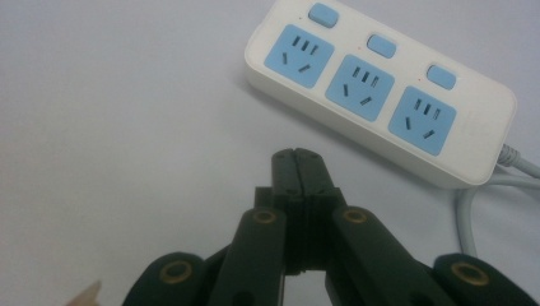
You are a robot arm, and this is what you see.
Question: Camera-to-power strip at pixel [375, 89] range?
A. 16.8 centimeters
B. 9.0 centimeters
C. 31.5 centimeters
D. 58.8 centimeters
Answer: A

Question: Is the surface at [223, 129] at less than 9 centimeters from the camera?
A. Yes
B. No
Answer: B

Question: how far away is the surface at [60, 72] from the camera in this shot
A. 87.1 centimeters
B. 184.4 centimeters
C. 41.1 centimeters
D. 19.4 centimeters
Answer: D

Question: So how far away from us is the surface at [306, 156] in this picture?
A. 11.5 centimeters
B. 6.6 centimeters
C. 3.8 centimeters
Answer: A

Question: Which of the two, the surface at [96, 117] or the surface at [308, 217], is further from the camera?
A. the surface at [96, 117]
B. the surface at [308, 217]
Answer: A

Question: Can you measure the power strip at pixel [375, 89] to the surface at [223, 129]?
A. 5.1 centimeters
B. 2.5 centimeters
C. 10.1 centimeters
D. 1.3 centimeters
Answer: C

Question: does the surface at [441, 151] sit further than 40 centimeters away from the lens
A. Yes
B. No
Answer: B

